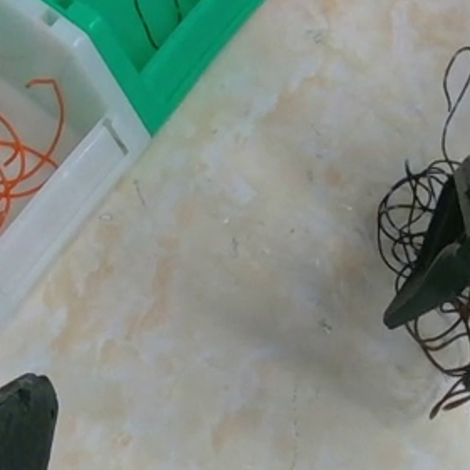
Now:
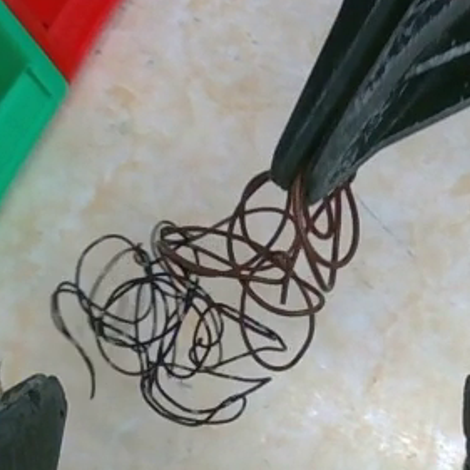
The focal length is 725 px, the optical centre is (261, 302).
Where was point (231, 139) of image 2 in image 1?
[424, 76]
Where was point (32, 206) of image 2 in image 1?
[212, 100]
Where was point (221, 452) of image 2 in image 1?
[346, 401]
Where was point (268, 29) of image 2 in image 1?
out of view
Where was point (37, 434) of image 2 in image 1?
on the gripper
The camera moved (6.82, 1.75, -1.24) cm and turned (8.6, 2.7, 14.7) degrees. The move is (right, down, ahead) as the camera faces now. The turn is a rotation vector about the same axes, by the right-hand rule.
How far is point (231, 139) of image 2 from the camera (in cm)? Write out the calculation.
Same point in image 1: (424, 76)
Lens distortion: small
With the camera's turn undone = (424, 76) rotated by (-8.6, -2.7, -14.7) degrees = (337, 163)
Shift in x = 337 − 231 = 106 px
Pixels from centre = 337 − 261 = 76 px
Depth = (focal length × move right − pixels from centre × move ahead) / shift = (725 × 6.82 − 76 × (-1.24)) / 106 = (4944.5 − (-94.24)) / 106 = 5038.74 / 106 = 47.5 cm
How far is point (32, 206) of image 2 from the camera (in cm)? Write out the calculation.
Same point in image 1: (212, 100)
Lens distortion: small
With the camera's turn undone = (212, 100) rotated by (-8.6, -2.7, -14.7) degrees = (145, 234)
Shift in x = 145 − 32 = 113 px
Pixels from centre = 145 − 261 = -116 px
Depth = (focal length × move right − pixels from centre × move ahead) / shift = (725 × 6.82 − (-116) × (-1.24)) / 113 = (4944.5 − 143.84) / 113 = 4800.66 / 113 = 42.5 cm
